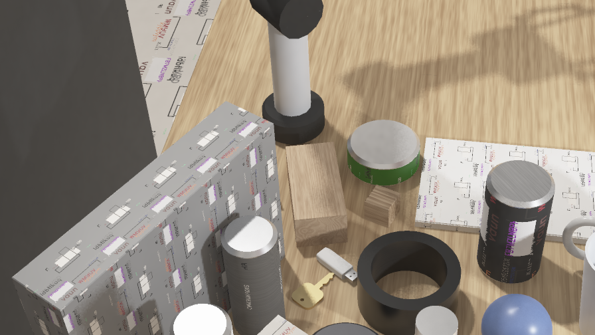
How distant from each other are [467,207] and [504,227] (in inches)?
5.07

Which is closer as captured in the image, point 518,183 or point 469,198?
point 518,183

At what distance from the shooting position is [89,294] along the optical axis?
2.529 feet

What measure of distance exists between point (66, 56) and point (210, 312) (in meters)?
0.716

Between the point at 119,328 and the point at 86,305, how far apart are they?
62 millimetres

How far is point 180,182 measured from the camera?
0.847 meters

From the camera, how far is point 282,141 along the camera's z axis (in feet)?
3.797

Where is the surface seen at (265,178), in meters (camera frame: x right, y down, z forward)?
(-0.031, 0.011, 0.928)

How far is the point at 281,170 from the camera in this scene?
113.0cm

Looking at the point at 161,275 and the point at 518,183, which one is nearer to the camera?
the point at 161,275

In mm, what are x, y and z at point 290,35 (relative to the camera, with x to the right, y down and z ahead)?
(-8, -145, 1048)

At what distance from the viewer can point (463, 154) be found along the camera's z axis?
3.679ft

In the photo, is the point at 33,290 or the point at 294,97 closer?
the point at 33,290

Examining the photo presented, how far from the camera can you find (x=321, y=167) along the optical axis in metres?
1.067

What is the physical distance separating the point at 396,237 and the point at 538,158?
236 millimetres

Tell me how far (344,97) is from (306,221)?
0.853 feet

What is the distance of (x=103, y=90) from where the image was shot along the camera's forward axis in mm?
1576

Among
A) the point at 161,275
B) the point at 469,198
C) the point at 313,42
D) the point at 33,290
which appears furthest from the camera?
the point at 313,42

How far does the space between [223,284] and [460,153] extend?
1.137 feet

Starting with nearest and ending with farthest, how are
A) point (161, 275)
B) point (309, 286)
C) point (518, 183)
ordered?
point (161, 275) < point (518, 183) < point (309, 286)

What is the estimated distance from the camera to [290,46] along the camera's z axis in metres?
1.075

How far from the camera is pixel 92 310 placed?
78.3cm

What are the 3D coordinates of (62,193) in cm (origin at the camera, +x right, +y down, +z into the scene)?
(-35.6, 3.9, 143.7)
